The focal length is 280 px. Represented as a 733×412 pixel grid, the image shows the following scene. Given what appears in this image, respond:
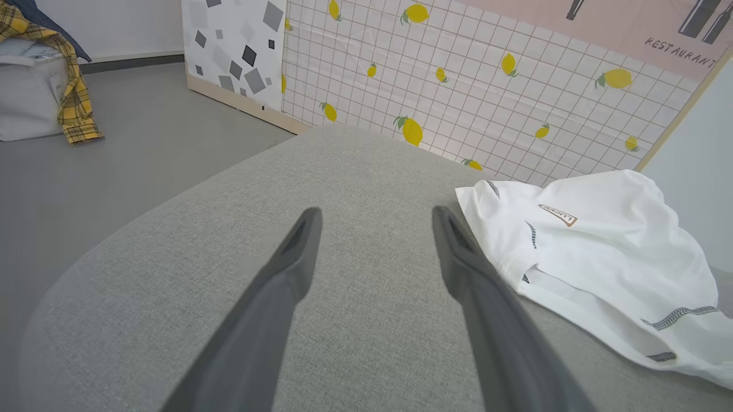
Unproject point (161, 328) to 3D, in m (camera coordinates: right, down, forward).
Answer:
(-0.145, 0.094, 0.192)

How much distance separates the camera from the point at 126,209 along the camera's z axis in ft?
2.393

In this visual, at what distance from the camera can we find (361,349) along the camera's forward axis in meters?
0.202

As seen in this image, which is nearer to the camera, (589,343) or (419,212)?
(589,343)

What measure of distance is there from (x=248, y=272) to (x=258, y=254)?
2.0 centimetres

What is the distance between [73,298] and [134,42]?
1761 millimetres

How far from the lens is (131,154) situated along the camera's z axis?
0.905 m

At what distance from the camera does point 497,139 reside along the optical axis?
913 millimetres

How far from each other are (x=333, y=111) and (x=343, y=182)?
807 millimetres

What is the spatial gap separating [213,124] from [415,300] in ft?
3.979

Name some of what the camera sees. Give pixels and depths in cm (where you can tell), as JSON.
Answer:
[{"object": "yellow plaid cloth", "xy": [69, 86], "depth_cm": 83.5}, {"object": "lemon-print grid panel", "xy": [487, 86], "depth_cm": 85.6}, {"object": "pale box", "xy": [23, 109]}]

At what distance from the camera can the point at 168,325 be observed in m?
0.193

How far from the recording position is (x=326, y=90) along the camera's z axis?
1063mm

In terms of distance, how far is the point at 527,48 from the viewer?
0.775 meters

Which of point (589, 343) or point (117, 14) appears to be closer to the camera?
point (589, 343)

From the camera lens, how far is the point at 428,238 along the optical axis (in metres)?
0.299

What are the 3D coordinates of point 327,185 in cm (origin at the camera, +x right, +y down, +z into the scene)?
(-4.7, -1.2, 34.9)
